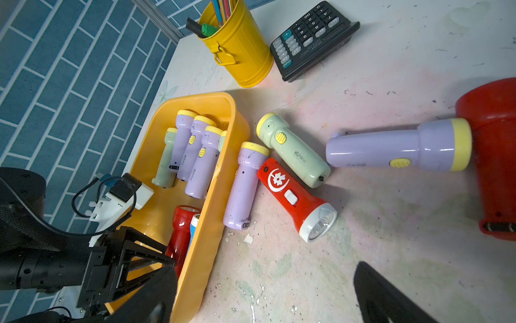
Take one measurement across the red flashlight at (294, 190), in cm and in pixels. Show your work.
Actual size ≈ 11.5 cm
Edges: (271, 158), (325, 232)
Size in pixels = √((325 − 271)² + (232 − 158)²) = 92 px
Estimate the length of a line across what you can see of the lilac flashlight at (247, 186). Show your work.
Actual size ≈ 3.6 cm
Edges: (233, 183), (256, 189)
Size in pixels = √((256 − 233)² + (189 − 183)²) = 24 px
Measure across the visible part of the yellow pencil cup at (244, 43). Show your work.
Actual size ≈ 9.3 cm
Edges: (216, 62), (261, 33)
Size in pixels = √((261 − 216)² + (62 − 33)²) = 54 px
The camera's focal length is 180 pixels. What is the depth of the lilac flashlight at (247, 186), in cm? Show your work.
Depth = focal length × actual size / size in pixels = 180 × 3.6 / 24 = 27.0 cm
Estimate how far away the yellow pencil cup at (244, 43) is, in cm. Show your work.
Depth = focal length × actual size / size in pixels = 180 × 9.3 / 54 = 31.0 cm
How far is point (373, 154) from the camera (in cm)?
20.1
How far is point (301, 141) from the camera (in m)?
0.24
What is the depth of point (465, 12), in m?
0.22
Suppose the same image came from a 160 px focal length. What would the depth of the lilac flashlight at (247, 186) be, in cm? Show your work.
Depth = focal length × actual size / size in pixels = 160 × 3.6 / 24 = 24.0 cm
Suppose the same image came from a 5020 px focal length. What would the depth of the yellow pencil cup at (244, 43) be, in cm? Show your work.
Depth = focal length × actual size / size in pixels = 5020 × 9.3 / 54 = 864.6 cm
